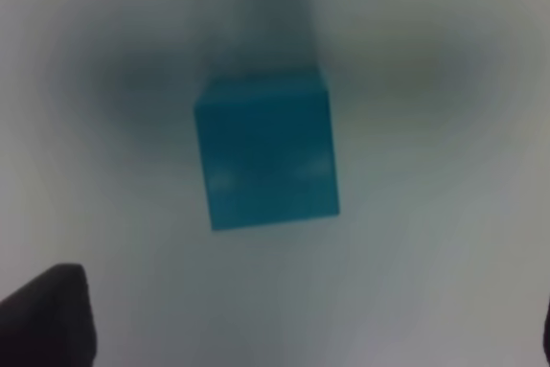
The distance from the fingertips to the blue block is 61 mm.
